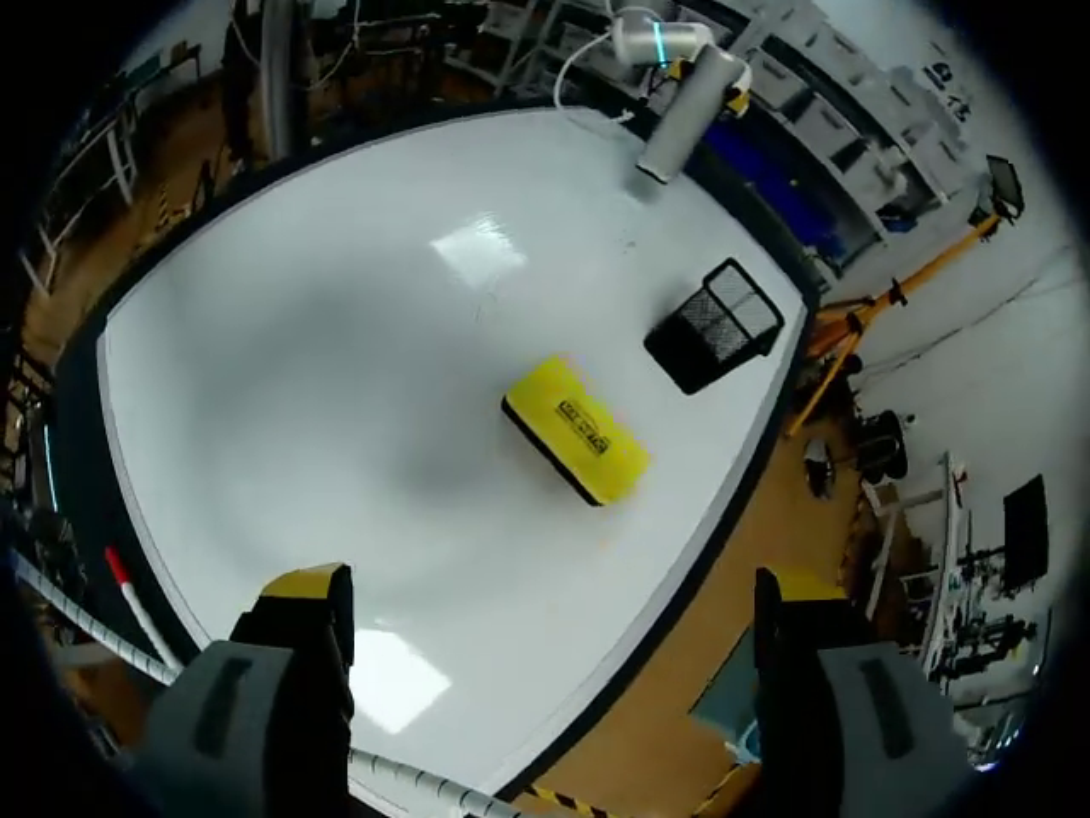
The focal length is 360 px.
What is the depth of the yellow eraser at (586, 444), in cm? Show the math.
Physical span: about 10.9 cm
Edge pixels: (526, 376), (629, 492)
Apparent span = sqrt((629 - 526)^2 + (492 - 376)^2) = 155 px
Distance from the camera = focal length * physical span / apparent span = 360 * 10.9 / 155 = 25.3 cm
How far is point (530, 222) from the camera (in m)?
0.340
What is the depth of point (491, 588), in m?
0.216
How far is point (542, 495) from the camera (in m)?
0.250
